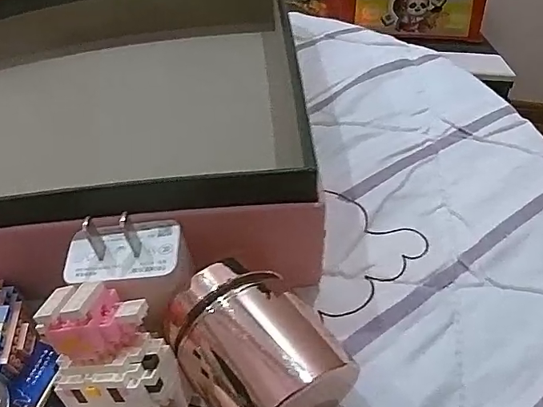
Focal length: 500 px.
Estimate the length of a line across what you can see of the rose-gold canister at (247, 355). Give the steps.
Physical size ≈ 4.3 cm
Edge pixels: (200, 393), (307, 307)
Apparent size = sqrt((307 - 200)^2 + (393 - 307)^2) = 137 px
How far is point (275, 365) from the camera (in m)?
0.138
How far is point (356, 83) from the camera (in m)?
0.271
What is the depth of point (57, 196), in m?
0.158
